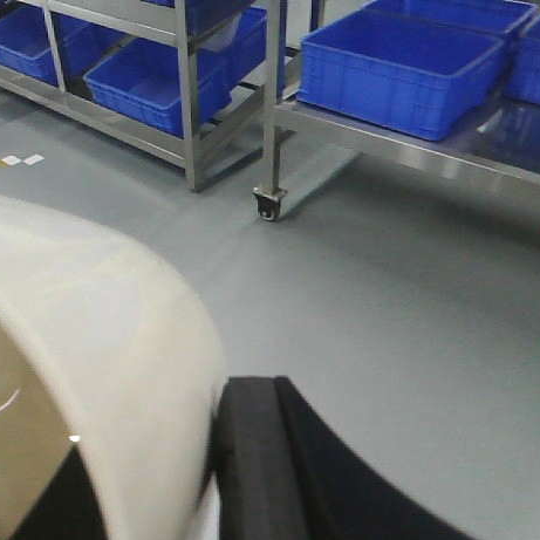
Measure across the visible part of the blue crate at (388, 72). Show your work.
Actual size ~ 46.5 cm
Edges: (303, 54), (487, 93)
Size in pixels = sqrt((487 - 303)**2 + (93 - 54)**2) = 188 px
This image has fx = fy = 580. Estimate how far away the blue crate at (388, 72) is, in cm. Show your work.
Distance from the camera = focal length * actual size / size in pixels = 580 * 46.5 / 188 = 143.5 cm
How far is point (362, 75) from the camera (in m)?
1.412
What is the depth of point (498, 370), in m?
1.299
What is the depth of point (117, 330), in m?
0.108
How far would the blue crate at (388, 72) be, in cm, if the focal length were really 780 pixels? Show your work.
Distance from the camera = focal length * actual size / size in pixels = 780 * 46.5 / 188 = 192.9 cm
